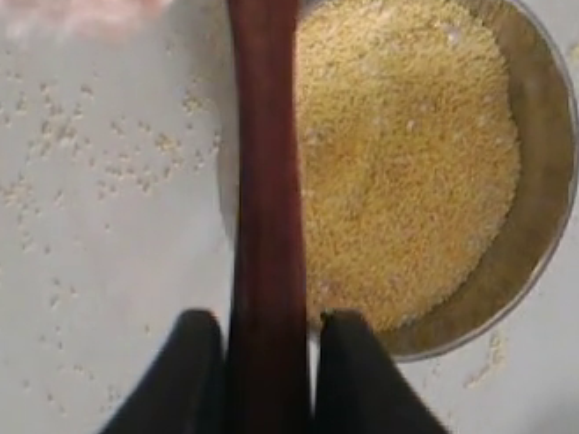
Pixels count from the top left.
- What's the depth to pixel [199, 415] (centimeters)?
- 9.0 cm.
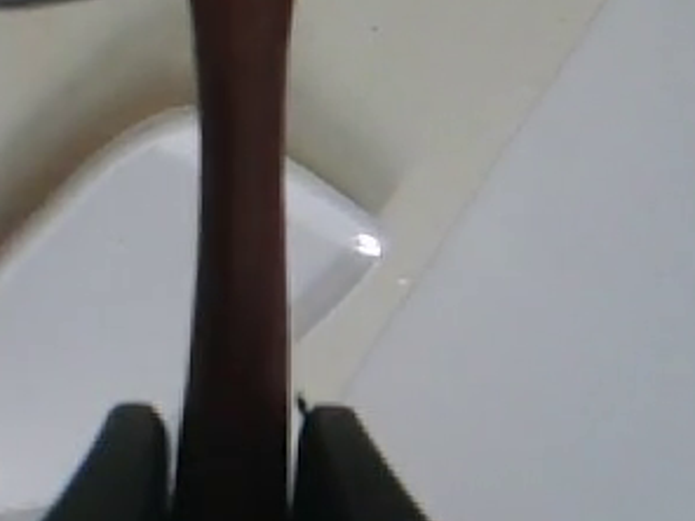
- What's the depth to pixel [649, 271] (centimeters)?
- 53.1 cm.
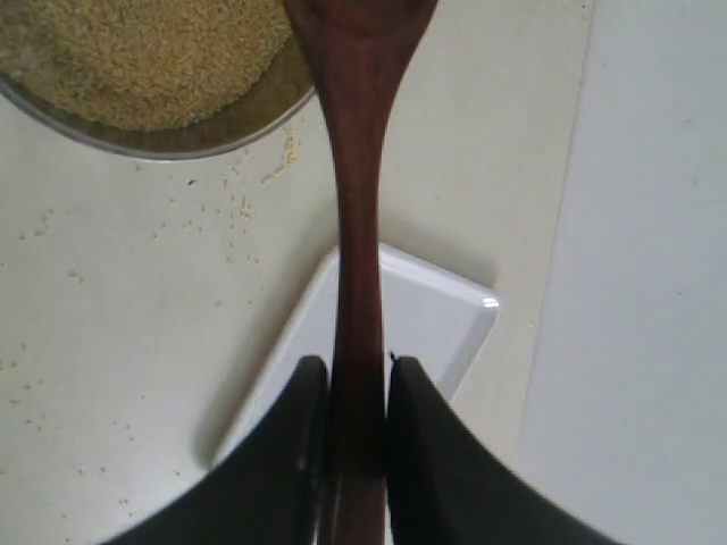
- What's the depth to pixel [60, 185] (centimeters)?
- 22.7 cm.
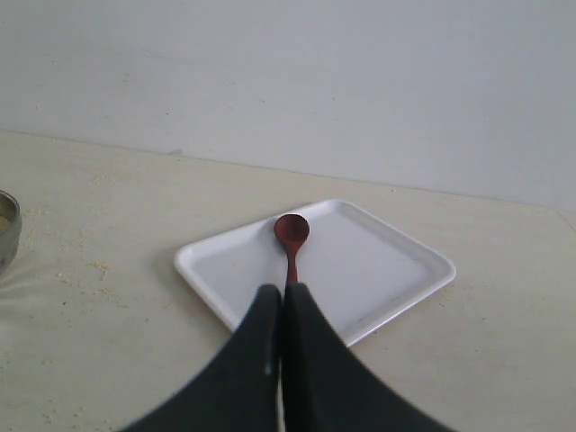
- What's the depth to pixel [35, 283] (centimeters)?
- 41.1 cm.
